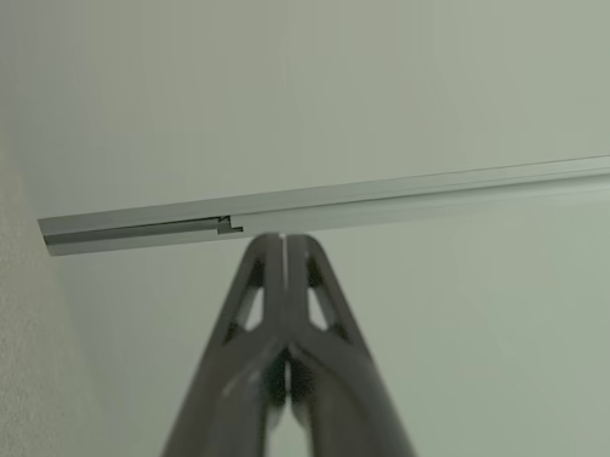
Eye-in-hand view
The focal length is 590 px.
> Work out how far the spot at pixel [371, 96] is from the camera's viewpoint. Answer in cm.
71.4 centimeters
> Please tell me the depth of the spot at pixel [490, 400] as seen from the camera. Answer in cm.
104.3 centimeters
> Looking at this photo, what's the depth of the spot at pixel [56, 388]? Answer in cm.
42.4 centimeters
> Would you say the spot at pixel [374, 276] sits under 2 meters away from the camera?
yes
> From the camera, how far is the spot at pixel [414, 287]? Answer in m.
0.891 meters
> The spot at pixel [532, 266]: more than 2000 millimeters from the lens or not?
no
